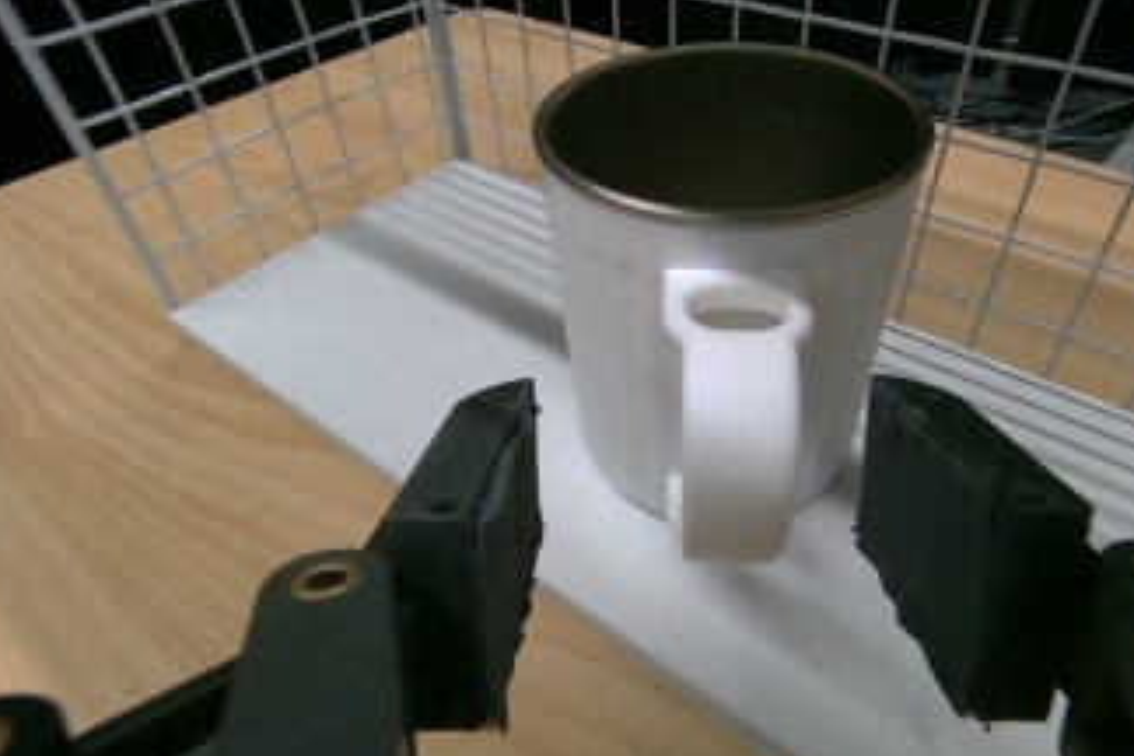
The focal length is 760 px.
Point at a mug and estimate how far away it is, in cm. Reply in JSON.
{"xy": [736, 152], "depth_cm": 21.9}
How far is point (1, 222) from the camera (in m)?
0.386
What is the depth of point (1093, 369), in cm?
27.4
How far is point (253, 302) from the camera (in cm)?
30.1
